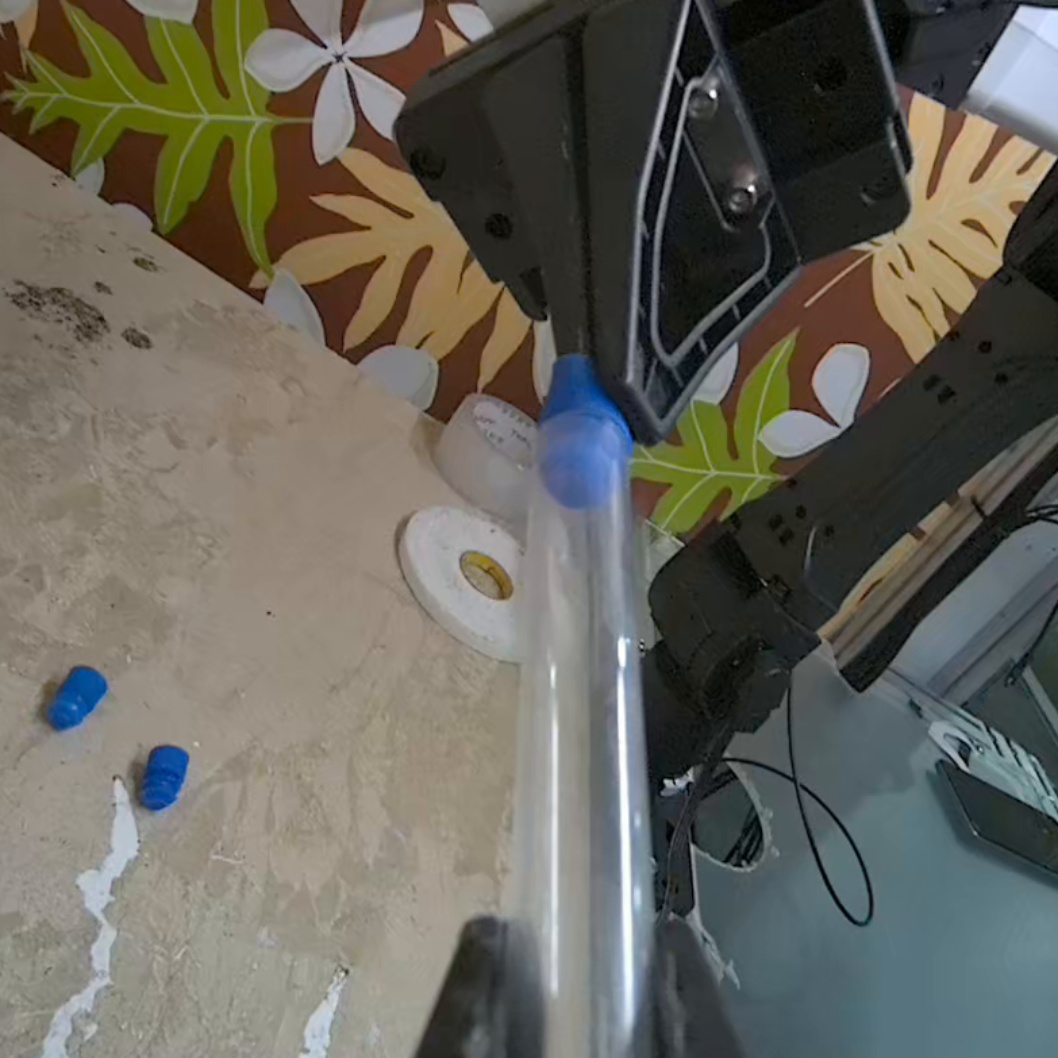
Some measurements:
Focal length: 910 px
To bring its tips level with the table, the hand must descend 25 centimeters.
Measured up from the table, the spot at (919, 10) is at 37 centimeters.
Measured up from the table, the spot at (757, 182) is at 31 centimeters.
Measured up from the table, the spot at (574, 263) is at 29 centimeters.
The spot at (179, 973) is 0 centimeters above the table.
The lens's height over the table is 33 centimeters.
